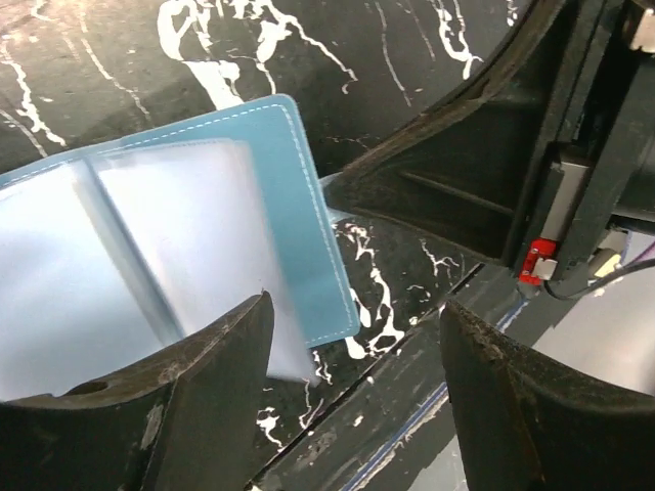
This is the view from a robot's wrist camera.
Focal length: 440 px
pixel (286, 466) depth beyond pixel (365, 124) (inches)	1.6
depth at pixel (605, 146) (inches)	5.0
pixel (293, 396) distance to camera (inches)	9.2
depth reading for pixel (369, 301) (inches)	9.4
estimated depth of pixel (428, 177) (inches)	6.7
